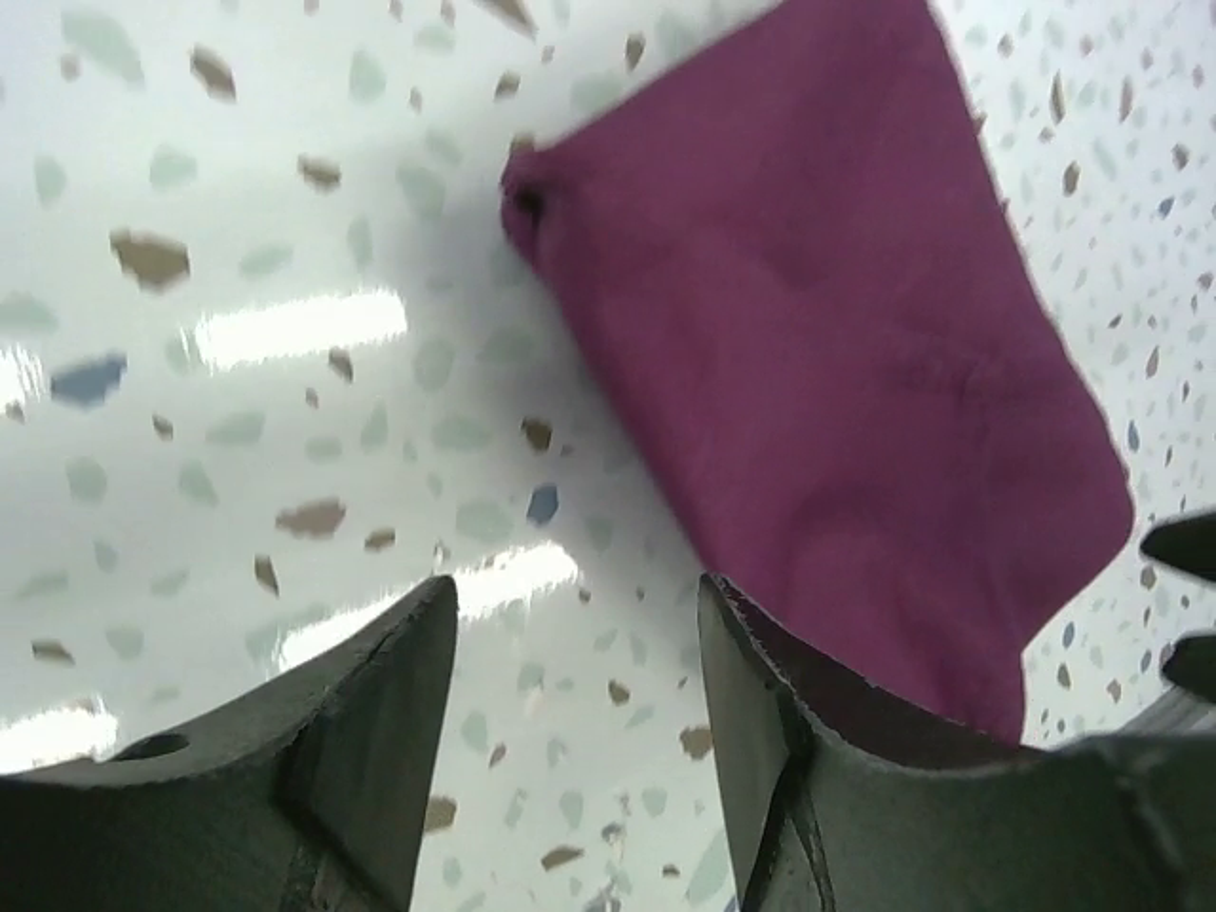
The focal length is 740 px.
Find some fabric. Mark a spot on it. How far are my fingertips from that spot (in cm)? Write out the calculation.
Where the fingertips would meet: pixel (579, 584), depth ~ 14.8 cm
Fabric: pixel (774, 251), depth ~ 23.8 cm
Forward = object depth - fingertip depth = 23.8 - 14.8 = 9.0 cm
Right of the fingertips ~ 5.8 cm
Down from the fingertips ~ -9.2 cm
Distance = sqrt(forward**2 + right**2 + down**2) = sqrt(9.0**2 + 5.8**2 + (-9.2)**2) = 14.1 cm
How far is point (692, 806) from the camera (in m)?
0.319
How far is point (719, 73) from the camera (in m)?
0.225
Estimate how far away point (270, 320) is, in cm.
22.7
